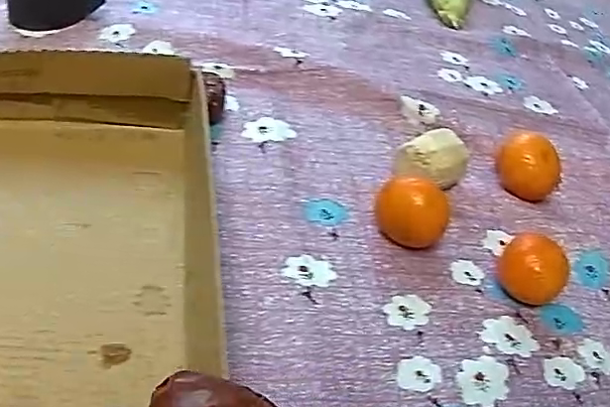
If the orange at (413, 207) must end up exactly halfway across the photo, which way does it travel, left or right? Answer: Left
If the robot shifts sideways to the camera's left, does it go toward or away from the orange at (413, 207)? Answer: Away from
